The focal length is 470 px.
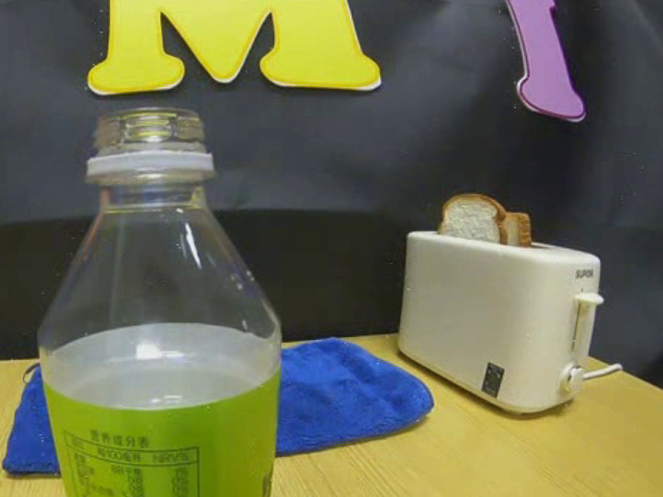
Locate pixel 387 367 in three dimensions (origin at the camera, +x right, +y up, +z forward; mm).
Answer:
(53, -114, 390)

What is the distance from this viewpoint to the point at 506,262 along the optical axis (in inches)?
14.69

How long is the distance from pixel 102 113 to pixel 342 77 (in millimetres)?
280

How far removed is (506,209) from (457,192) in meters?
0.093

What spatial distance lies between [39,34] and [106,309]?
1.726ft

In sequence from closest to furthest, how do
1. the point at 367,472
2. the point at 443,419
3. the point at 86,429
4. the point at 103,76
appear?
the point at 86,429 < the point at 367,472 < the point at 443,419 < the point at 103,76

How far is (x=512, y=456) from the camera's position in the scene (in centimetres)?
28.7

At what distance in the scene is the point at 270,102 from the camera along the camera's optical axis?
0.498 meters

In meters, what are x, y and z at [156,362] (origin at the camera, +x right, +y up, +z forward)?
(-0.033, -0.024, 0.080)

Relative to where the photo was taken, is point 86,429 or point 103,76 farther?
point 103,76

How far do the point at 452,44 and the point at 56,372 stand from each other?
66.2 cm

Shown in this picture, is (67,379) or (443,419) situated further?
(443,419)

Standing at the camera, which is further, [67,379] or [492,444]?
[492,444]

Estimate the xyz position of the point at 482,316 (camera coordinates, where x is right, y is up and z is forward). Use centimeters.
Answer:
(13.9, -6.0, 39.7)

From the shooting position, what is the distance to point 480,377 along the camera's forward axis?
0.388 meters

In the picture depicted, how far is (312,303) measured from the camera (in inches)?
20.56

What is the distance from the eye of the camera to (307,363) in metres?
0.398

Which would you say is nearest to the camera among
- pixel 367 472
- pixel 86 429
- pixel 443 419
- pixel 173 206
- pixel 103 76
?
pixel 86 429

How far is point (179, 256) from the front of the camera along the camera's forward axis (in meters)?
0.092

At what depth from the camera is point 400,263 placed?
22.10 inches

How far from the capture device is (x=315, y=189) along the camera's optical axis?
0.510 m

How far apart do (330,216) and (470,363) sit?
23.3 centimetres

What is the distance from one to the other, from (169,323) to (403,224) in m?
0.488
